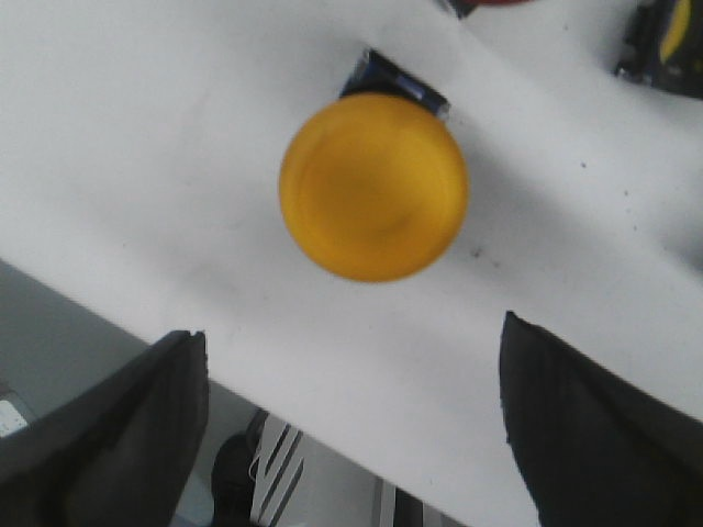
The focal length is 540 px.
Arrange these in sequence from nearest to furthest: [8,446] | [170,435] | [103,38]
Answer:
[8,446] → [170,435] → [103,38]

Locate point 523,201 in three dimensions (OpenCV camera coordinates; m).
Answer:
(0.057, -0.013, 0.181)

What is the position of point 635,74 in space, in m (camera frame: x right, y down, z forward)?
(0.078, -0.046, 0.150)

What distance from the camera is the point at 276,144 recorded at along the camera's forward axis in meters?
0.178

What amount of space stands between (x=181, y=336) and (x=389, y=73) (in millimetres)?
87

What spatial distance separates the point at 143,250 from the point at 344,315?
7.7 centimetres

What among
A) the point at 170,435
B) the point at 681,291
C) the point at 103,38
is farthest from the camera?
the point at 681,291

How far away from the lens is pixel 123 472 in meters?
0.079

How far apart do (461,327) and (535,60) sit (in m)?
0.096

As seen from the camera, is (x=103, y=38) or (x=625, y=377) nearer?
(x=103, y=38)

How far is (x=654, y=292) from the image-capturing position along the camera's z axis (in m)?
0.191

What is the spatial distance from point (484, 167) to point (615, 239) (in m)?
0.052

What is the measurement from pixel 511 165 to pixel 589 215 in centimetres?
3.2

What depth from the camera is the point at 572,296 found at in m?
0.194

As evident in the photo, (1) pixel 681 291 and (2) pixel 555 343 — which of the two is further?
(1) pixel 681 291

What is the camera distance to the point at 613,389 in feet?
0.287

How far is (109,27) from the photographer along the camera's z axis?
168mm

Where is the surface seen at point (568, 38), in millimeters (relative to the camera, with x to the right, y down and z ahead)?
(64, -60, 161)

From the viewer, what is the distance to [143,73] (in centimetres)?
17.2

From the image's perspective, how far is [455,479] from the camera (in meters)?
0.229

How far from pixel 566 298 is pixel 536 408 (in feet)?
0.330

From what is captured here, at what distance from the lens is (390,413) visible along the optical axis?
0.714 feet

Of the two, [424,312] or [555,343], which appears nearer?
[555,343]
